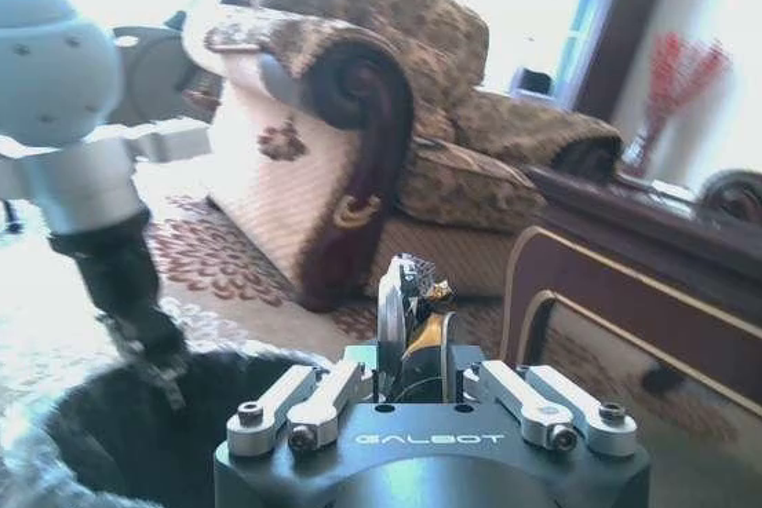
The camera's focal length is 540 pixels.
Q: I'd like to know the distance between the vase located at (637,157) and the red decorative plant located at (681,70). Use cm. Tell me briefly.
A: Around 48.6 cm, point to point.
